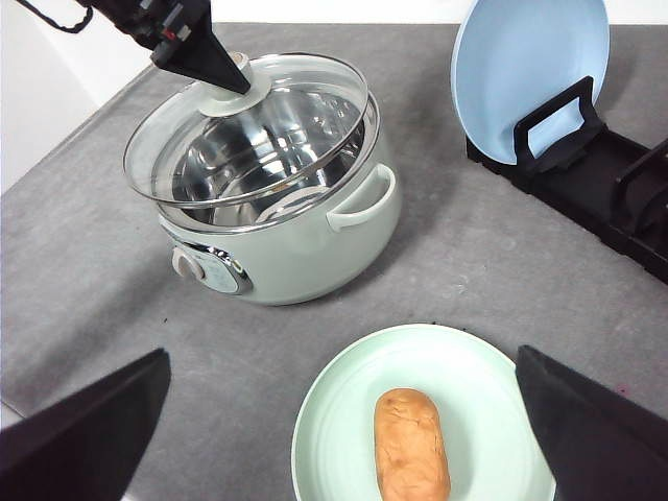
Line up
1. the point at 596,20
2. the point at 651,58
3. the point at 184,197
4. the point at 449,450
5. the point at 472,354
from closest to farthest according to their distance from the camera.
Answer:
1. the point at 449,450
2. the point at 472,354
3. the point at 184,197
4. the point at 596,20
5. the point at 651,58

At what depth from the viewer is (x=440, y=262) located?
487 millimetres

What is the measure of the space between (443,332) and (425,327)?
0.016m

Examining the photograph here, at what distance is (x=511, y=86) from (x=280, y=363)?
375 millimetres

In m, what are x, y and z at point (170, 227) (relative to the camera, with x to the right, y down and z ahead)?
(-0.157, -0.020, 0.431)

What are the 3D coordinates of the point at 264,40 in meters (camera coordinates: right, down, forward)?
(-0.150, -0.401, 0.909)

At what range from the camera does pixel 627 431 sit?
82 millimetres

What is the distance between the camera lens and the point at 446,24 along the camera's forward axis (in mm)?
775

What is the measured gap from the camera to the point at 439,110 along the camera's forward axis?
641 millimetres

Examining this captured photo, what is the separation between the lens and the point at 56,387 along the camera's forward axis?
51.3 centimetres

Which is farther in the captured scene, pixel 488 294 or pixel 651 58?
pixel 651 58

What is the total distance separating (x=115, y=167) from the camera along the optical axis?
75.9 centimetres

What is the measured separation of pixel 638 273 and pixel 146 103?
2.685ft

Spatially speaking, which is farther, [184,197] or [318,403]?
[184,197]

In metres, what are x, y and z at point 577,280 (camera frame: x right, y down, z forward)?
(0.216, 0.028, 0.437)

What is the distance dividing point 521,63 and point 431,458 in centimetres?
40.3

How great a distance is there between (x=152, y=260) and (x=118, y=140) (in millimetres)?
324

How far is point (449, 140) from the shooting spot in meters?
0.600

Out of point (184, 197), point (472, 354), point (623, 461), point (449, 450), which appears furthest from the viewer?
point (184, 197)

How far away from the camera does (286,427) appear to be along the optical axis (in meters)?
0.420

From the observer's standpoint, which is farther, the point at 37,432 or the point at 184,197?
the point at 184,197

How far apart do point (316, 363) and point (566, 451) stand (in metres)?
0.370

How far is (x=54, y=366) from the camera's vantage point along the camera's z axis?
53.2 cm
